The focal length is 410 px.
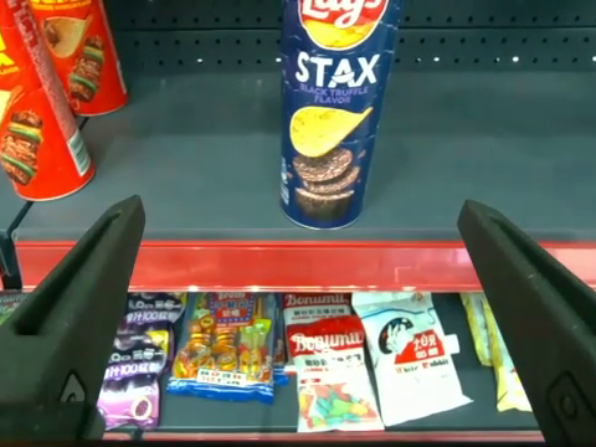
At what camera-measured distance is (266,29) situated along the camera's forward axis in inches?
18.84

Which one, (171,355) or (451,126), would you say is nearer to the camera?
(451,126)

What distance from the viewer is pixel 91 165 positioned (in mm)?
341

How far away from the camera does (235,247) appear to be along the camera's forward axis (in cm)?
28.9

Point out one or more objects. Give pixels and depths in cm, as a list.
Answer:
- blue chip can (328, 112): 23.8 cm

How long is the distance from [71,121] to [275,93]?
0.23 m

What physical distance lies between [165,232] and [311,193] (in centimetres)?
11.1

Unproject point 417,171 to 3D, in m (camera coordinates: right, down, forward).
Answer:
(0.104, -0.044, 0.363)

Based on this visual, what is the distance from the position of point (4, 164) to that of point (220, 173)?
168 mm

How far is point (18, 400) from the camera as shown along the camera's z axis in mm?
59

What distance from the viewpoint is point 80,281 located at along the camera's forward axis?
87mm

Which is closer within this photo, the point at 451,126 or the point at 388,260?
the point at 388,260

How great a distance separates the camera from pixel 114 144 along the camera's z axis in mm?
383

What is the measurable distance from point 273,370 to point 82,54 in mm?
491

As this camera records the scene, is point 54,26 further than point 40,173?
Yes

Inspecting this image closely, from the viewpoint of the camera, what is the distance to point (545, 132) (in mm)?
424

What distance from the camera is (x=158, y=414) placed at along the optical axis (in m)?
0.58

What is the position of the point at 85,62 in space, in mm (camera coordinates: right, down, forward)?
(-209, -158, 389)
